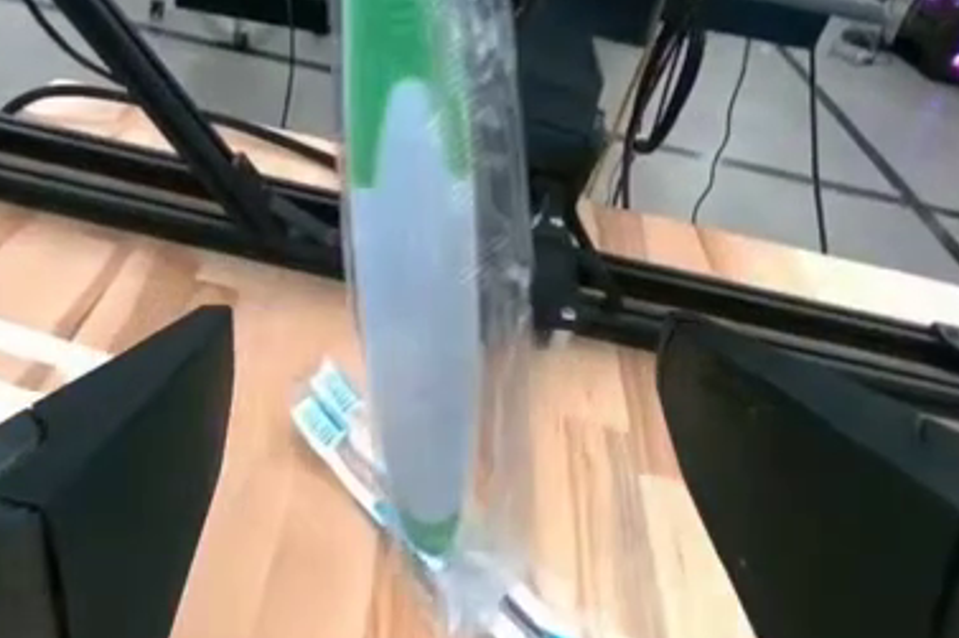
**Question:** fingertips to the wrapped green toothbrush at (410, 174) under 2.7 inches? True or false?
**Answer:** true

